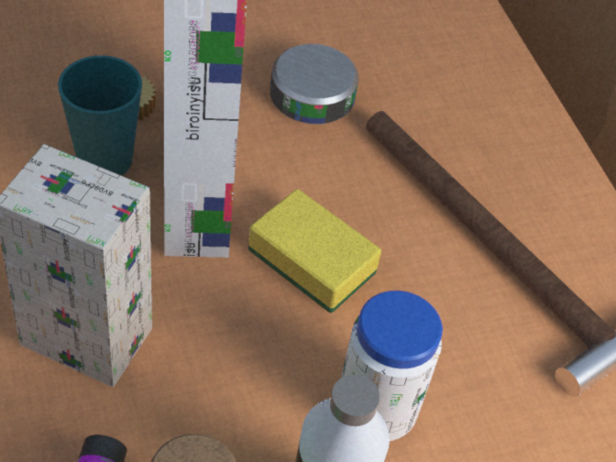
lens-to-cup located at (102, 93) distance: 100.1 centimetres.
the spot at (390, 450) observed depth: 87.0 centimetres.
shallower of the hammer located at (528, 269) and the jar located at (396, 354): The jar.
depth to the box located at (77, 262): 76.6 centimetres.
